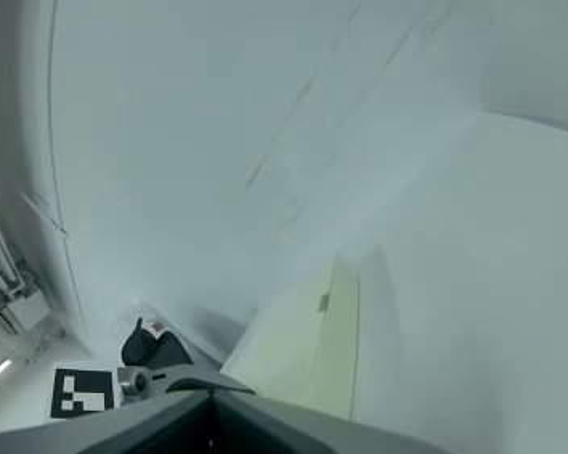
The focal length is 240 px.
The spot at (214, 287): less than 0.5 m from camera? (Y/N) N
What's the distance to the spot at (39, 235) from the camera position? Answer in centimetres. About 161.6 cm
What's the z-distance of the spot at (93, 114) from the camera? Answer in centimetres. About 78.8 cm
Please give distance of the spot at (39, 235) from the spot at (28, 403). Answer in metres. About 3.890 m
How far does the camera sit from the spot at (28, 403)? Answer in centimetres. About 206.8 cm
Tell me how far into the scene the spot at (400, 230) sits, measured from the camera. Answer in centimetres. About 44.6 cm
